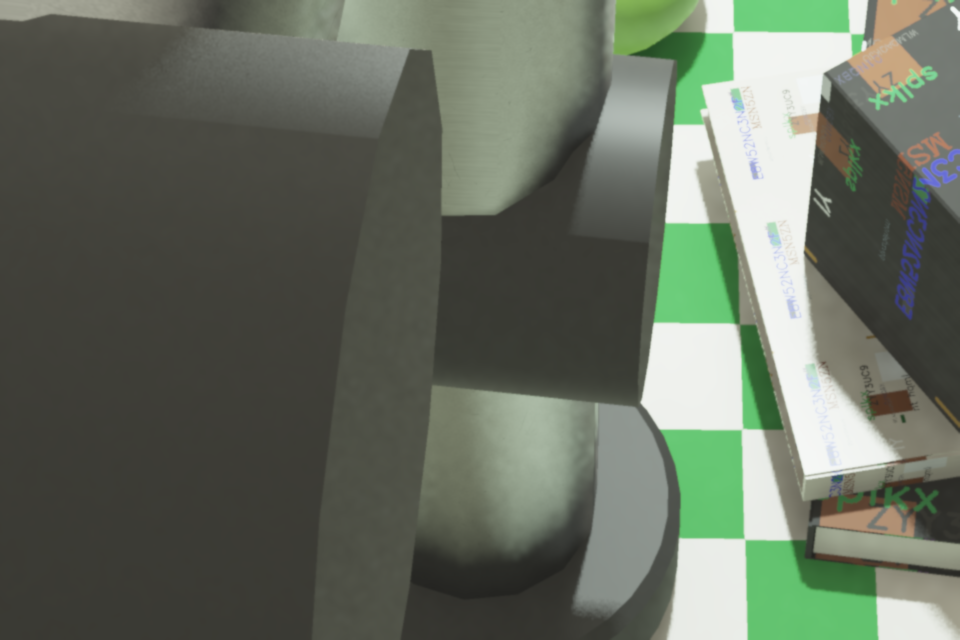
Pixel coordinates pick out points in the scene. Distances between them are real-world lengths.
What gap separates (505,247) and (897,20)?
12.63 inches

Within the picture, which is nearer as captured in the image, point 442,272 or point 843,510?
point 442,272

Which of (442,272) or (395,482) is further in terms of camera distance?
(442,272)

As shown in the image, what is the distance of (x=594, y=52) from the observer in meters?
0.823

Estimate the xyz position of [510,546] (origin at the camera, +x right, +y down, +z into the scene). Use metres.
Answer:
(0.009, 0.065, 0.962)

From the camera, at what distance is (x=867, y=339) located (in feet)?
3.389

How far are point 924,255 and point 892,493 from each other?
3.31 inches

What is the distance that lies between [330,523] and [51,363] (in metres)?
0.031

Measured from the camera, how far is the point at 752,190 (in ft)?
3.493

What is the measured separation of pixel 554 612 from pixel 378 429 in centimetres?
62.7

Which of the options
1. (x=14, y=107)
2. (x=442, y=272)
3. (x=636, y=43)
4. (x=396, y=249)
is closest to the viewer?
(x=14, y=107)

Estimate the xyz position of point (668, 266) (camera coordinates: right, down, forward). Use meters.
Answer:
(0.061, -0.017, 1.091)

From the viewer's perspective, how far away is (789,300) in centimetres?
104.1

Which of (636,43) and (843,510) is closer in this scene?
(843,510)

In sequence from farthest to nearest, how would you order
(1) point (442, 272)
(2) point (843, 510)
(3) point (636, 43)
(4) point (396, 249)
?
1. (3) point (636, 43)
2. (2) point (843, 510)
3. (1) point (442, 272)
4. (4) point (396, 249)

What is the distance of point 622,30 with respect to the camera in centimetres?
109.9

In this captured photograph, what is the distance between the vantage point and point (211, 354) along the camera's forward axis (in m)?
0.324

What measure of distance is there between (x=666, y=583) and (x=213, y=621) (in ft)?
2.241

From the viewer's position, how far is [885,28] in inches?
43.99

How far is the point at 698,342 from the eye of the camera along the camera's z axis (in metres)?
1.075

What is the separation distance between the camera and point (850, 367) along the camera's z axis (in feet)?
3.371

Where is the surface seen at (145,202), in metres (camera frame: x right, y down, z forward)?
(-0.033, -0.012, 0.331)

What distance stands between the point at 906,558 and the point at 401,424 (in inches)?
26.02
